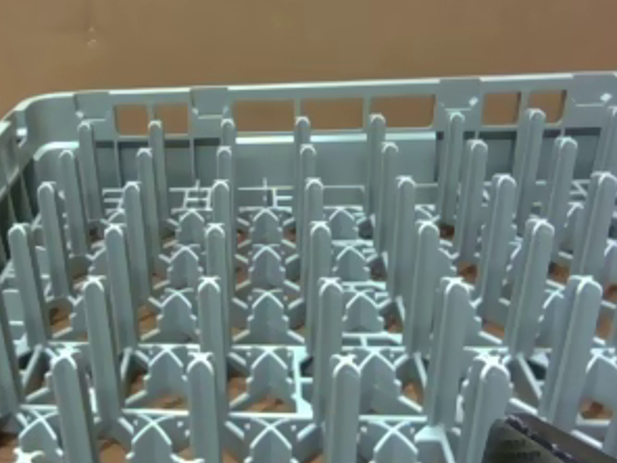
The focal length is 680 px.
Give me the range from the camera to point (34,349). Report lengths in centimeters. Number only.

36.0

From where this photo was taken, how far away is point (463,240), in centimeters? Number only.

49.9

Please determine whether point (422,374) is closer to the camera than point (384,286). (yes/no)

yes

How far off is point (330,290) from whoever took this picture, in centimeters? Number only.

30.0

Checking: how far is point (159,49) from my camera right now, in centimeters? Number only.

56.2

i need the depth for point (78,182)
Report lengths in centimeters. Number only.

49.1

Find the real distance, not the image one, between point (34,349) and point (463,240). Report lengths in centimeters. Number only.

29.7

